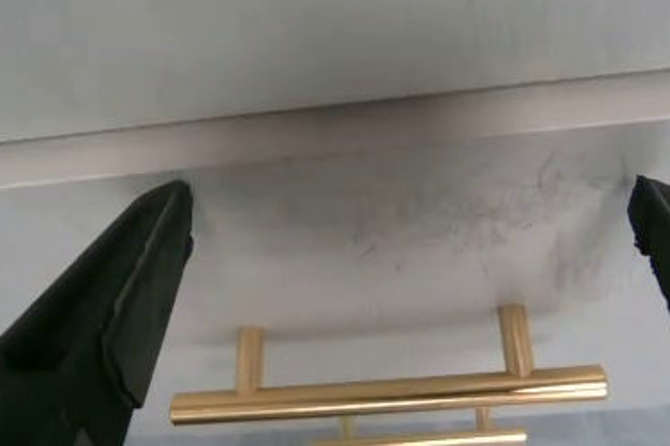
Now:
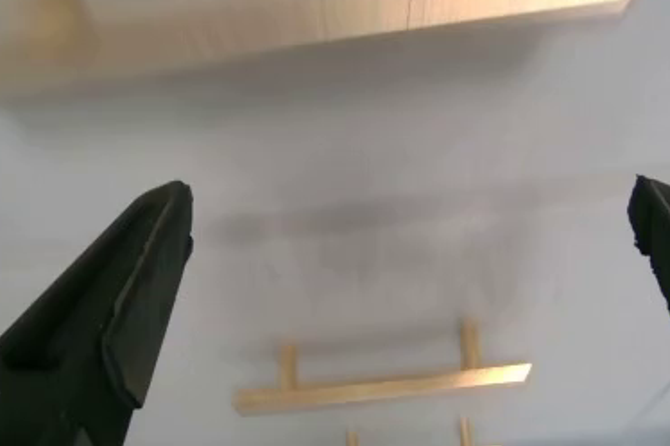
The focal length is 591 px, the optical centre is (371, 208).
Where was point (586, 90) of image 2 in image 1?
out of view
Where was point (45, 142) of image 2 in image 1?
out of view
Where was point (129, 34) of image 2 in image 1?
out of view
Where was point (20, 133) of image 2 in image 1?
out of view
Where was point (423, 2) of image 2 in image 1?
out of view
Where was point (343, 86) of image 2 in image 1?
out of view
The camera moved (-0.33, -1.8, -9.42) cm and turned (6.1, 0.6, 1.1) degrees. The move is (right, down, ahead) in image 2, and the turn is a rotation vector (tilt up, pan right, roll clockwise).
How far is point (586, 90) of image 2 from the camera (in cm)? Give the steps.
Match in image 1: out of view, so can't triangulate
Depth: about 20.8 cm
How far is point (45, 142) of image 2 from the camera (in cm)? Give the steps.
Match in image 1: out of view, so can't triangulate
Depth: about 20.2 cm
